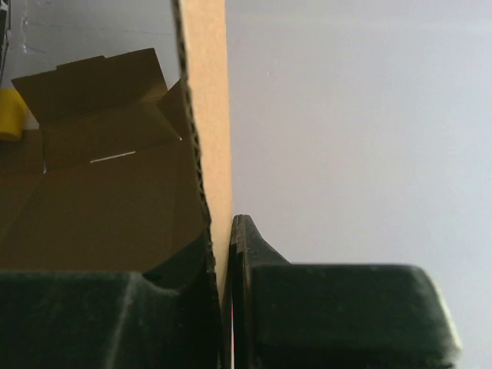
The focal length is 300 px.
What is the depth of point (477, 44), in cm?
43.5
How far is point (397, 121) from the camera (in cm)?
42.2
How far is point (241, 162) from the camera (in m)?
0.405
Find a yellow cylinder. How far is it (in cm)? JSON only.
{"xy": [12, 105], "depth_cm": 36.6}
